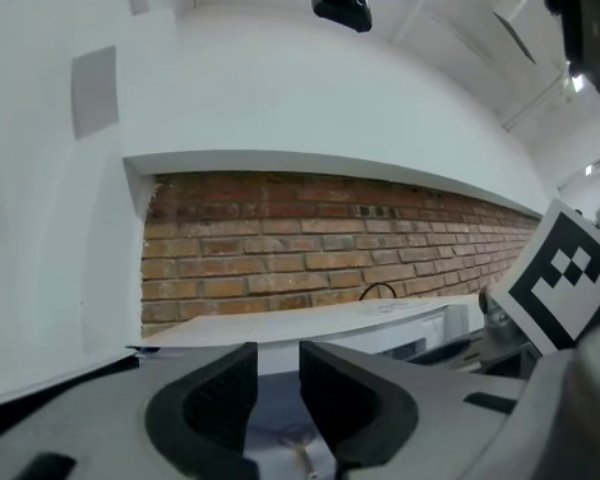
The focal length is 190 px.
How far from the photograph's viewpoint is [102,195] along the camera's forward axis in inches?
11.61

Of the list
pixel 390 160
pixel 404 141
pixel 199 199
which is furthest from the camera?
pixel 404 141

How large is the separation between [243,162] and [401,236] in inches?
24.46

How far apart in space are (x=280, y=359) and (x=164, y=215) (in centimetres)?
55.0

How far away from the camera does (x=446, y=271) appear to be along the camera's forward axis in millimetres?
739

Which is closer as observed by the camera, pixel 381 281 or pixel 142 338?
pixel 142 338

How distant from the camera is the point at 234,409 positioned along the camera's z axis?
0.213 ft

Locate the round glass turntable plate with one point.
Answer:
(276, 428)

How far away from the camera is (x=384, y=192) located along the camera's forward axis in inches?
29.91

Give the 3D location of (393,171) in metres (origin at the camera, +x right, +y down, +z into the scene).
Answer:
(0.339, -0.246, 0.651)

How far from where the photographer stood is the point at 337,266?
23.51 inches

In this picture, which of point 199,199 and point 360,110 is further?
point 360,110

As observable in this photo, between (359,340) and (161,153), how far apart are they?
0.567 metres

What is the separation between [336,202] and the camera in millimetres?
672

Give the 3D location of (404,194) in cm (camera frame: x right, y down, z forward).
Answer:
(45.4, -19.8, 79.2)

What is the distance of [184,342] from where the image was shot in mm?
139

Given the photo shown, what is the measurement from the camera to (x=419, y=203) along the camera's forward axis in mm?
807

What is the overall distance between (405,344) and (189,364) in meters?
0.210
